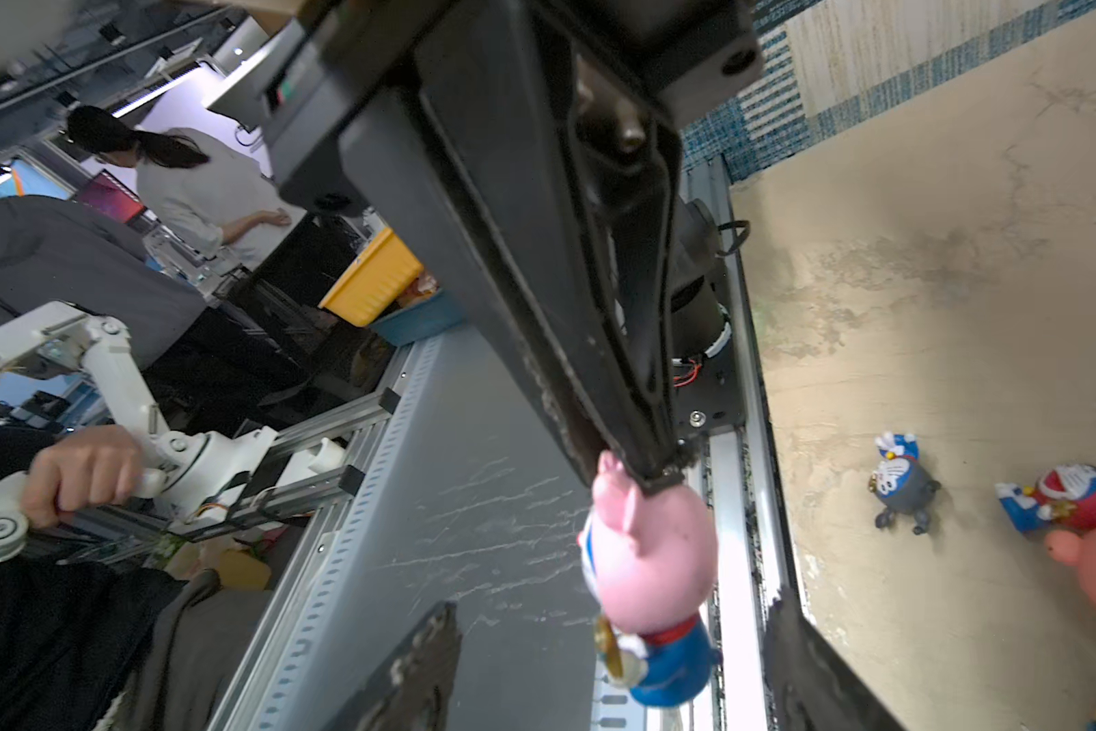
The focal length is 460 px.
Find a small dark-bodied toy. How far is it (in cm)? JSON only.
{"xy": [903, 484], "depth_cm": 25.2}
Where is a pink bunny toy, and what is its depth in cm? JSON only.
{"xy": [648, 541], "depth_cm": 8.6}
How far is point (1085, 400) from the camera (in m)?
0.254
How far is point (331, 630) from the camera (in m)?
0.460
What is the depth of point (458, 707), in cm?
33.9
